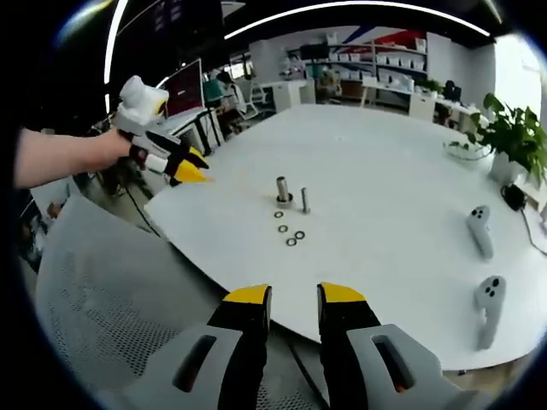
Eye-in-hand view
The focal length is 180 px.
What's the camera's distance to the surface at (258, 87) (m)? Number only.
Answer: 3.3
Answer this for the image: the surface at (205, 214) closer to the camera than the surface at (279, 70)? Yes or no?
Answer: yes
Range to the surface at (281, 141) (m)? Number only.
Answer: 0.7
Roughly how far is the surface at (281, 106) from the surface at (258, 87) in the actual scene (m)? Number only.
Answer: 0.8
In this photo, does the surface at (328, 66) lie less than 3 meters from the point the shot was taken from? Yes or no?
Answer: no
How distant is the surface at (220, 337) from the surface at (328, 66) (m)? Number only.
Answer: 5.8
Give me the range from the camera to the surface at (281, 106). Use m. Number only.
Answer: 3.2
